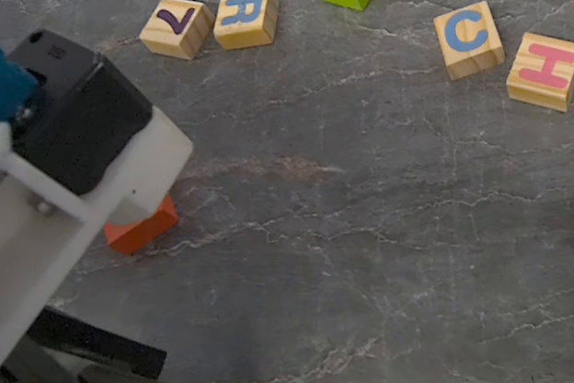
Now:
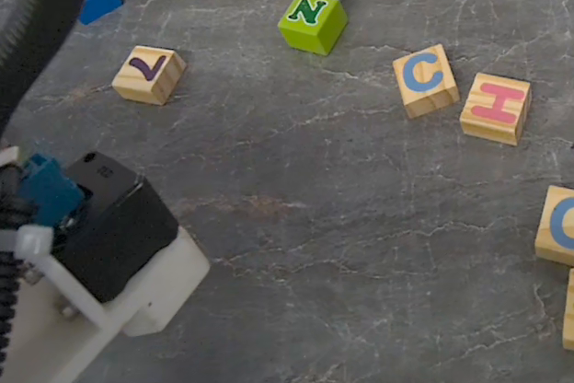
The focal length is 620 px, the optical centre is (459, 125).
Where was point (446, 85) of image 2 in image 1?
[491, 45]
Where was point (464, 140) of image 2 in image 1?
[510, 105]
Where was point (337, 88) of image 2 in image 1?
[373, 46]
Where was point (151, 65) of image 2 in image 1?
[179, 18]
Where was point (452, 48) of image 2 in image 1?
[496, 5]
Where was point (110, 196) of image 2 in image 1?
moved
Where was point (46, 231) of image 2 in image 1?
moved
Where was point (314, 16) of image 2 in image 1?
out of view
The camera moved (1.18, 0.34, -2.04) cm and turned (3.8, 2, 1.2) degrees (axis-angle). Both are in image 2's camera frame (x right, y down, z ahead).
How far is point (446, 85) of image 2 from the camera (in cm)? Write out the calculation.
Match in image 1: (491, 45)
Lens distortion: small
With the camera's turn undone = (491, 45) rotated by (-3.8, -2, -1.2) degrees = (468, 86)
Parallax in x = 468 - 446 = 22 px
Pixels from centre = 468 - 459 = 9 px
Depth = (focal length × move right - pixels from centre × move ahead) / parallax = (620 × 1.18 - 9 × (-2.04)) / 22 = (731.6 - (-18.36)) / 22 = 749.96 / 22 = 34.1 cm
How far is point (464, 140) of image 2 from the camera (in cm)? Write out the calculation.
Match in image 1: (510, 105)
Lens distortion: small
With the camera's turn undone = (510, 105) rotated by (-3.8, -2, -1.2) degrees = (488, 145)
Parallax in x = 488 - 464 = 24 px
Pixels from centre = 488 - 459 = 29 px
Depth = (focal length × move right - pixels from centre × move ahead) / parallax = (620 × 1.18 - 29 × (-2.04)) / 24 = (731.6 - (-59.16)) / 24 = 790.76 / 24 = 32.9 cm
